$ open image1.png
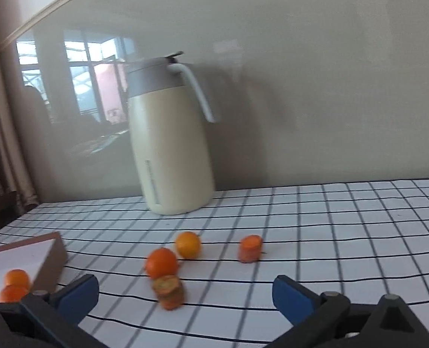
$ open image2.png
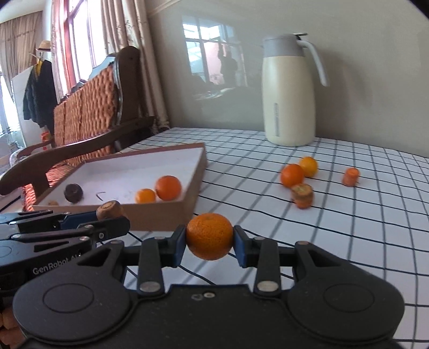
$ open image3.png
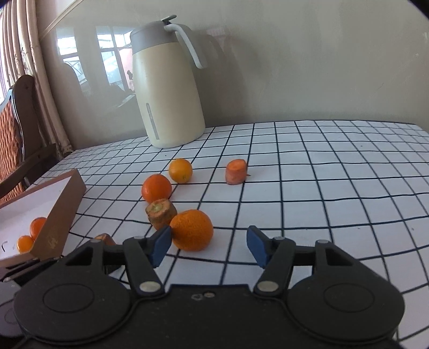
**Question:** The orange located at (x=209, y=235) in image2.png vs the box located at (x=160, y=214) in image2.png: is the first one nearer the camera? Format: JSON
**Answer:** {"result": true}

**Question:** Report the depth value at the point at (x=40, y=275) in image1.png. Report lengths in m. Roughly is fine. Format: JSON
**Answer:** {"result_m": 0.27}

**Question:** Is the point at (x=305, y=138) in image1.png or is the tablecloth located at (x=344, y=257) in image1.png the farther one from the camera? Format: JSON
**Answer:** {"result": "point at (x=305, y=138) in image1.png"}

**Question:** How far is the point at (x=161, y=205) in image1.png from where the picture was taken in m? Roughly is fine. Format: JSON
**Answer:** {"result_m": 0.48}

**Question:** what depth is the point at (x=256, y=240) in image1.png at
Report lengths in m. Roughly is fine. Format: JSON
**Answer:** {"result_m": 0.31}

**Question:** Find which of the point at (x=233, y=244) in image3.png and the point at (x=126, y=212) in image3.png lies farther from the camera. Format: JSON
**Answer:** {"result": "point at (x=126, y=212) in image3.png"}

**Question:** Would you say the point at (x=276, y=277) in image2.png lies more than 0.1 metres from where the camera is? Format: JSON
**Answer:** {"result": false}

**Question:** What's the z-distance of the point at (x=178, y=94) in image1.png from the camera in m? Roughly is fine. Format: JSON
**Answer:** {"result_m": 0.45}

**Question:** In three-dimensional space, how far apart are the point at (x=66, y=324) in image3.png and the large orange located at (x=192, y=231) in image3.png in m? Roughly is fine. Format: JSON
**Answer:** {"result_m": 0.13}

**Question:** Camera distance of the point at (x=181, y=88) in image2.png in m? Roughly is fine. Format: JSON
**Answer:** {"result_m": 0.74}

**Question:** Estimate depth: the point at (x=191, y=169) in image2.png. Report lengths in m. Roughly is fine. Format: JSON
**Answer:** {"result_m": 0.41}

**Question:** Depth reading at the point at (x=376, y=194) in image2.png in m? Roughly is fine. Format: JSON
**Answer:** {"result_m": 0.24}

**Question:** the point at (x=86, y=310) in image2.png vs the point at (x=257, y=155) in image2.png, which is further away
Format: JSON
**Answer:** {"result": "point at (x=257, y=155) in image2.png"}

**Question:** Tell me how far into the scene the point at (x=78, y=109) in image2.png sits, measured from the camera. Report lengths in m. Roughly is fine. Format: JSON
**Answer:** {"result_m": 1.01}

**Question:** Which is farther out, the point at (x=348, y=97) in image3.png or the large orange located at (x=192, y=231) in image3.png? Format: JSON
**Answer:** {"result": "point at (x=348, y=97) in image3.png"}

